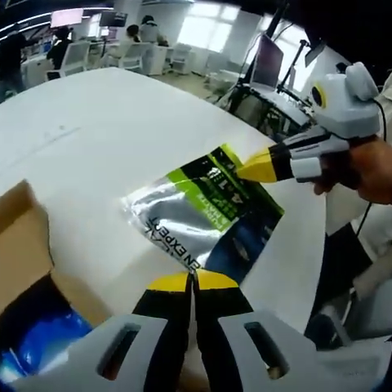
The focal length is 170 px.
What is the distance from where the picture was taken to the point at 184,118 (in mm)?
430

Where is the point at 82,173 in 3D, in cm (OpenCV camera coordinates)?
(-18.1, -3.5, 23.0)

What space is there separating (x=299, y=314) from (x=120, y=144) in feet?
1.39

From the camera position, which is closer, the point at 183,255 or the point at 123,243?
the point at 183,255

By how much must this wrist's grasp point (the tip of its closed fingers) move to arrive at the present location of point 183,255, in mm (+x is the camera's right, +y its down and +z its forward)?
(-5, -3, 5)

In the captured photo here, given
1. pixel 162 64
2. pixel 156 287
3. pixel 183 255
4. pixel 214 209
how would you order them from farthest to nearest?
pixel 162 64 > pixel 214 209 > pixel 183 255 > pixel 156 287

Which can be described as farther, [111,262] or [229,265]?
[111,262]

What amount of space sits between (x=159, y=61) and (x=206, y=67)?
145.8cm

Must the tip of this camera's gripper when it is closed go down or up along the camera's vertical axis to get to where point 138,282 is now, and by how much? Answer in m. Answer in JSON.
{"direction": "down", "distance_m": 0.046}

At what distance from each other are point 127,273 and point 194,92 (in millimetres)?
3367

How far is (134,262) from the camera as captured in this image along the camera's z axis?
179 mm

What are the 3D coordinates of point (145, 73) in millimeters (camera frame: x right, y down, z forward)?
(-1063, -2605, 2895)

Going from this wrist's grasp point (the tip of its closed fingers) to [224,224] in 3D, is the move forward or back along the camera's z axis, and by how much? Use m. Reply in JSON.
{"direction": "forward", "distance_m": 0.032}

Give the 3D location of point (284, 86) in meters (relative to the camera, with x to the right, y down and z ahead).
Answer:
(0.809, -0.985, 1.183)

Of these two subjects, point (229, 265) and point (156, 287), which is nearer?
point (156, 287)

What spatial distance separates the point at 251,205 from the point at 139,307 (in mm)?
156

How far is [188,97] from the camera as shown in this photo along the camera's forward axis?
21.77 inches

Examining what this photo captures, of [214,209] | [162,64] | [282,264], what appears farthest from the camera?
[162,64]

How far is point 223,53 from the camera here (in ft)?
10.84

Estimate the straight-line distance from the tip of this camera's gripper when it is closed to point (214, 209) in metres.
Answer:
0.06

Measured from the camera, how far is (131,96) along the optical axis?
1.477ft

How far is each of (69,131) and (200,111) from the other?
1.244 feet

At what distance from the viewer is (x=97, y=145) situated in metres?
0.28

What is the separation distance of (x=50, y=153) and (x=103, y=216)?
18.8cm

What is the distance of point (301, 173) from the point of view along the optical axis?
0.478ft

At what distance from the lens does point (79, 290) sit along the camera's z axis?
136 mm

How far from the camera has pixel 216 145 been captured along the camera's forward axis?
382 millimetres
